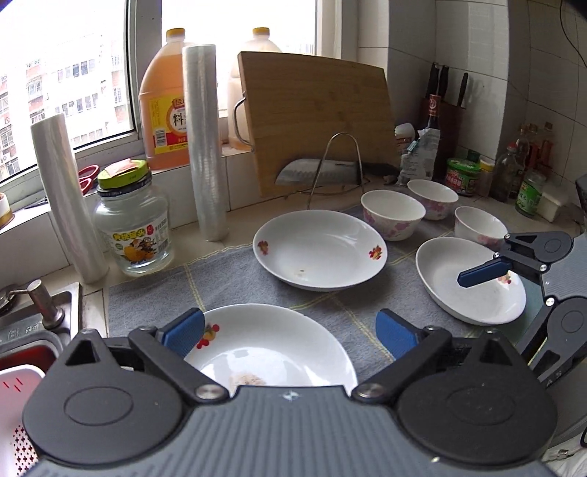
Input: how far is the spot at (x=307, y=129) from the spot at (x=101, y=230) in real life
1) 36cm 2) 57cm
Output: 1
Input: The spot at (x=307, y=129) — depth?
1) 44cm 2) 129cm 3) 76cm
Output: 1
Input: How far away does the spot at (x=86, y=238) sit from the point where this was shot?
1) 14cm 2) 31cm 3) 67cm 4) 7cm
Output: 2
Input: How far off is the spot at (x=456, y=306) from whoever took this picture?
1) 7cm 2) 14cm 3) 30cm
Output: 3
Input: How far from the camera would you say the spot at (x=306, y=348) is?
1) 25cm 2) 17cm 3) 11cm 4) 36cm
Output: 1
